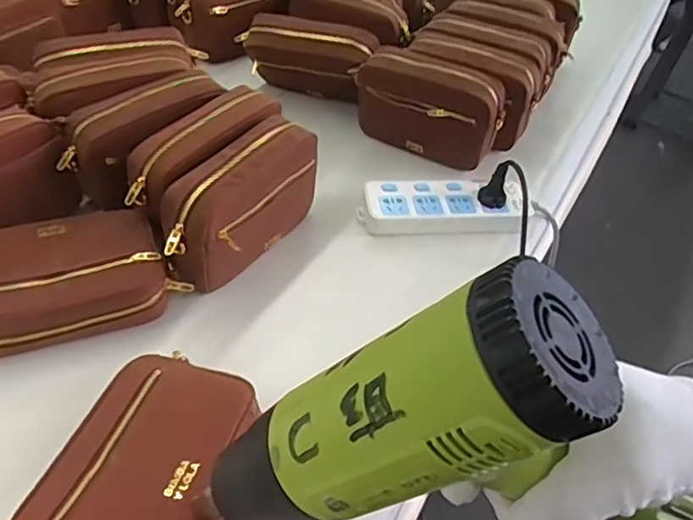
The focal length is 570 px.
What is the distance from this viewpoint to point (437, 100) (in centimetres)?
69.7

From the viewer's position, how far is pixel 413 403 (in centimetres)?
22.0

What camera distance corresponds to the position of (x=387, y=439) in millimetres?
229

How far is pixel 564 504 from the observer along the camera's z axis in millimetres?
245

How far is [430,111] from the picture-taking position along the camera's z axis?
2.336ft

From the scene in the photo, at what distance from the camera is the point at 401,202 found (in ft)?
2.19

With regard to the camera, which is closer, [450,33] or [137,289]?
[137,289]

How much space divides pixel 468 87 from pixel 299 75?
0.27m

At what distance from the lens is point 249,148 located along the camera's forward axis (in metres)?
0.56

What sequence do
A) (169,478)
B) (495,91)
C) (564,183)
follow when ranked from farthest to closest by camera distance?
(564,183), (495,91), (169,478)

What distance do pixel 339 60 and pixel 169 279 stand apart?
37.5cm

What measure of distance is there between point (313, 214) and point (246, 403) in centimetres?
29.6

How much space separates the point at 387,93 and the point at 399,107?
0.02 metres

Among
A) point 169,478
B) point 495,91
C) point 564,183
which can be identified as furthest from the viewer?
point 564,183

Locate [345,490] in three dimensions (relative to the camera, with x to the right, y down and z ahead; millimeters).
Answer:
(-1, 101, 250)

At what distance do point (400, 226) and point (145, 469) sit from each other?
374 millimetres

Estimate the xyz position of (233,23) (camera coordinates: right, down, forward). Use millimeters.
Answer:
(-170, -357, 863)

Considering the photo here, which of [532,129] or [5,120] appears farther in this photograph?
[532,129]

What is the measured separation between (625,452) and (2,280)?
50.8 centimetres

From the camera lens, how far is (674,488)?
0.24 metres

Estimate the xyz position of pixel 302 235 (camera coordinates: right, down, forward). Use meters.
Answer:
(-0.050, -0.029, 0.659)

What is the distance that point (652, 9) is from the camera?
1.07 metres

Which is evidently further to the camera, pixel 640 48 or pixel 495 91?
pixel 640 48
